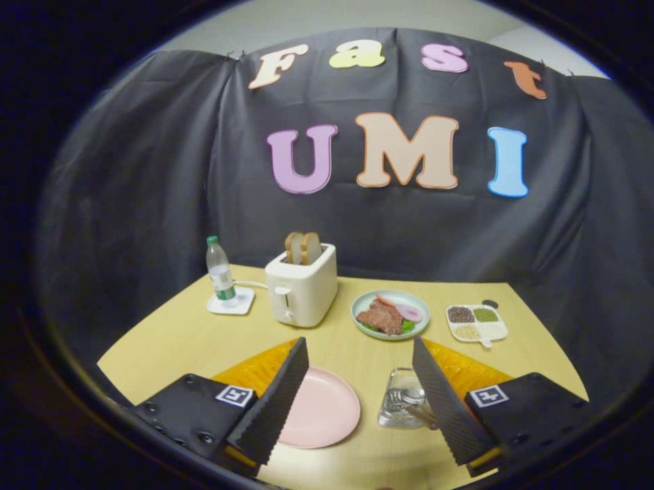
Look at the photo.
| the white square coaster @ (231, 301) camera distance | 617 mm |
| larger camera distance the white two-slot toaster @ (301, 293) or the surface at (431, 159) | the surface at (431, 159) |
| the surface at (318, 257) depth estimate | 589 mm |
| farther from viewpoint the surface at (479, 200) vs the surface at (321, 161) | the surface at (321, 161) |
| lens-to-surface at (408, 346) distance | 415 mm |
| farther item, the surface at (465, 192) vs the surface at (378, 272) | the surface at (378, 272) |
